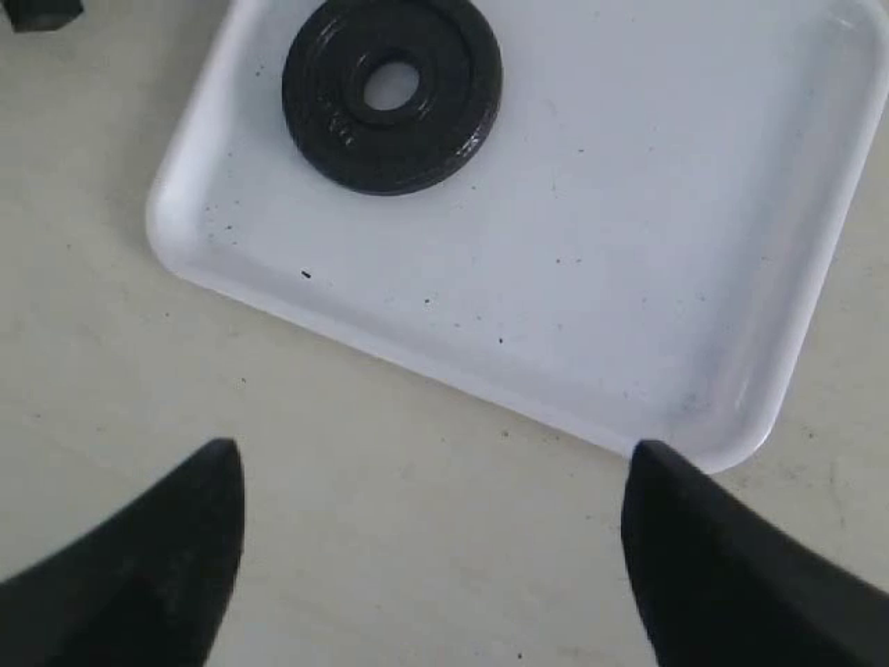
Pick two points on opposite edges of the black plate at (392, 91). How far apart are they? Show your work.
Real span ≈ 9.1 cm
Edge pixels: (284, 97), (499, 97)
Apparent span = 499 − 284 = 215 px
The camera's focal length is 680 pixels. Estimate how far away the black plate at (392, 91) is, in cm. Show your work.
Distance from the camera = focal length × real span ÷ apparent span = 680 × 9.1 ÷ 215 = 28.8 cm
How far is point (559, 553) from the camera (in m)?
0.255
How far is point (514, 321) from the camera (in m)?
0.272
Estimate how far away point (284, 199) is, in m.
0.298
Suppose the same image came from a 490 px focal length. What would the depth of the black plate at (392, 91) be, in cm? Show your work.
Distance from the camera = focal length × real span ÷ apparent span = 490 × 9.1 ÷ 215 = 20.7 cm
